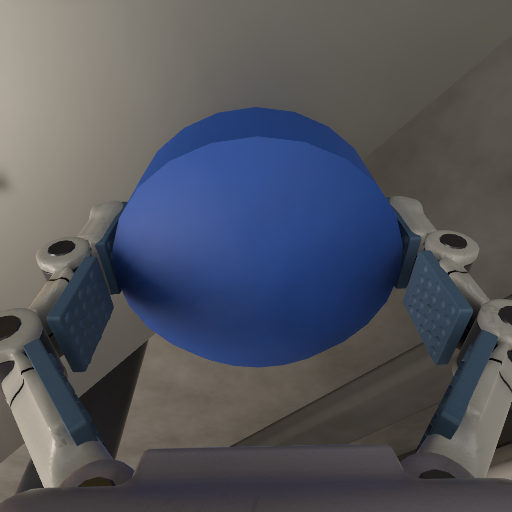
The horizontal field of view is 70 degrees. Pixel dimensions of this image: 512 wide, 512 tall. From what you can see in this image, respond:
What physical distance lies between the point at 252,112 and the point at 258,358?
80 millimetres

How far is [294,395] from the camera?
1676mm

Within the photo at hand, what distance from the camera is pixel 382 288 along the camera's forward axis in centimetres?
12.0

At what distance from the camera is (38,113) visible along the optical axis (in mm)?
189

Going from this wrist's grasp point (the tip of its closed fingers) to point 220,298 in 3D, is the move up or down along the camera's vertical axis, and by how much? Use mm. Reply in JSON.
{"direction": "down", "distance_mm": 21}

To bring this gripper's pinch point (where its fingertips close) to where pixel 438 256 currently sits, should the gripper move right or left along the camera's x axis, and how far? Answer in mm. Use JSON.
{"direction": "right", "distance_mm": 54}

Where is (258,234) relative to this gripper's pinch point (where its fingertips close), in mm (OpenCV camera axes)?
(0, 4, -43)

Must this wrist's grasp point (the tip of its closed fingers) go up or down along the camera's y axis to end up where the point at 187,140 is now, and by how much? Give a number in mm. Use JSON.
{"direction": "up", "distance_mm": 25}

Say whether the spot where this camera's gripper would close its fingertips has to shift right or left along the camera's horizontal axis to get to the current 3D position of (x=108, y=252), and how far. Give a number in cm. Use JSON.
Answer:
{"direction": "left", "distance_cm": 4.8}

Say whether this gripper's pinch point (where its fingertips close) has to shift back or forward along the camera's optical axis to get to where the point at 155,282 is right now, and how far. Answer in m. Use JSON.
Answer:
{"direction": "back", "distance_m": 0.030}

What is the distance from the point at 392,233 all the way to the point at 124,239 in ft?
0.268

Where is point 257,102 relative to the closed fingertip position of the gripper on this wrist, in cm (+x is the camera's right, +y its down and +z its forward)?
(0.0, -6.9, 4.8)

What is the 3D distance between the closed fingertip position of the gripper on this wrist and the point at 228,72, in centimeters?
9.1

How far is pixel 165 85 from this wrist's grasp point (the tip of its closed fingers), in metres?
0.098

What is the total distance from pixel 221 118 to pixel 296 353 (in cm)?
8.0

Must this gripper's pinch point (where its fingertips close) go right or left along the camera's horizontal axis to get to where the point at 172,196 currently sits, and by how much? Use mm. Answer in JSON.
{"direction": "left", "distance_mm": 23}

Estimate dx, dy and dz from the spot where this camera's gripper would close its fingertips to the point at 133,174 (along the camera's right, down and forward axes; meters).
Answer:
(-0.071, -0.037, 0.070)

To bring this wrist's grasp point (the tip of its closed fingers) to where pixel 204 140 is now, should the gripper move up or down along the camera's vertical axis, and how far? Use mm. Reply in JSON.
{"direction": "up", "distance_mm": 23}

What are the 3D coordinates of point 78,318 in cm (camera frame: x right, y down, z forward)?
(-4.8, 1.7, 9.9)

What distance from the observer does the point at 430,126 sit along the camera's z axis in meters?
0.953
